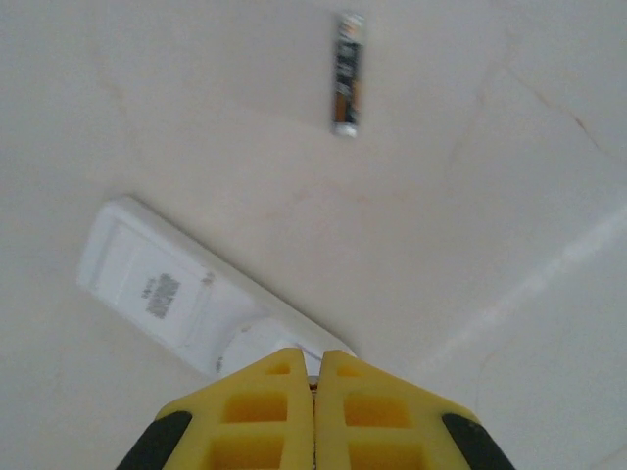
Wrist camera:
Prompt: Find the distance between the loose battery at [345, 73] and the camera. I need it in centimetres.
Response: approximately 14cm

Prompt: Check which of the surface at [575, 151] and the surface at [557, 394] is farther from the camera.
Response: the surface at [557, 394]

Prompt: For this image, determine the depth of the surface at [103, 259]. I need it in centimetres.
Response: approximately 18cm

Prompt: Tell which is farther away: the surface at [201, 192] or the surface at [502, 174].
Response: the surface at [201, 192]

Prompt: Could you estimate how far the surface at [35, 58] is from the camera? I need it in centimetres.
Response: approximately 18cm

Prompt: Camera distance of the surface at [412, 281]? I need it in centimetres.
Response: approximately 16cm

